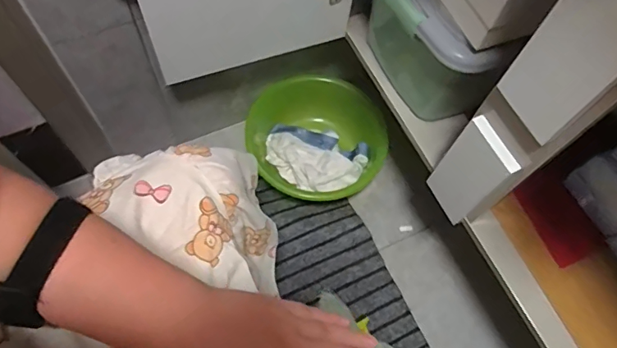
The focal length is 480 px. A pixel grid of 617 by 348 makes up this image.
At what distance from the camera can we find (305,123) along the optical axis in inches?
40.07

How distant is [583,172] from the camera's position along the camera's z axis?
0.693 m

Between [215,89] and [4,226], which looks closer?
[4,226]

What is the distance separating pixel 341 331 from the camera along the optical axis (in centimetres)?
38.3

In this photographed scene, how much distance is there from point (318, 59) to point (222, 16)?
30.5cm

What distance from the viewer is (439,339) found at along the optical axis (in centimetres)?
90.3

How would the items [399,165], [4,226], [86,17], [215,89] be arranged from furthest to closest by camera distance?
[399,165] > [215,89] > [86,17] > [4,226]

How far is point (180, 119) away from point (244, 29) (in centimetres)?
27.4

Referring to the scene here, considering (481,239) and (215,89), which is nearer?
(481,239)

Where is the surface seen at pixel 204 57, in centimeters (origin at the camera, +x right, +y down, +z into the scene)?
(-16.6, -18.5, 75.8)

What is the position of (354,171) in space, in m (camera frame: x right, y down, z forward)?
(0.095, -0.004, 0.972)

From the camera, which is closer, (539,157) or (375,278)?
(539,157)

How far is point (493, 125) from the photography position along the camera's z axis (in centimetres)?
57.2

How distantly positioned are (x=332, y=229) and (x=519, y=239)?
0.373 meters

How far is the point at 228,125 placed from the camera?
1.035m

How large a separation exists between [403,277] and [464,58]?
499 mm

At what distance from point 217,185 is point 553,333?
1.683ft

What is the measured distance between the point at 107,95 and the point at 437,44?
1.798 ft

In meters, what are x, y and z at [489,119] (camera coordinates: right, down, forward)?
(0.218, -0.066, 0.574)

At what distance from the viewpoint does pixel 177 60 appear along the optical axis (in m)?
0.748

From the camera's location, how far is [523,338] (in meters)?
0.899

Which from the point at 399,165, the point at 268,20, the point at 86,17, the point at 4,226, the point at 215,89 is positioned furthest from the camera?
the point at 399,165

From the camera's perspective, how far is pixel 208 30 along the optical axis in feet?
2.377
